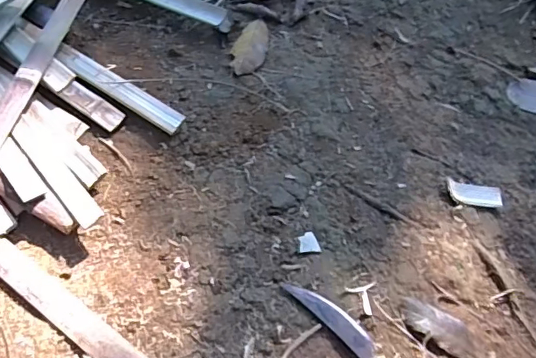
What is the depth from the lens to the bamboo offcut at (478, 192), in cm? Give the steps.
Edges: (447, 188), (502, 200)
Physical span across the line of sight ≈ 7.6 cm
Span in the image = √((502 − 447)² + (200 − 188)²) = 56 px
Focal length ≈ 500 px
Distance = focal length × physical span ÷ span in the image = 500 × 7.6 ÷ 56 = 67.9 cm
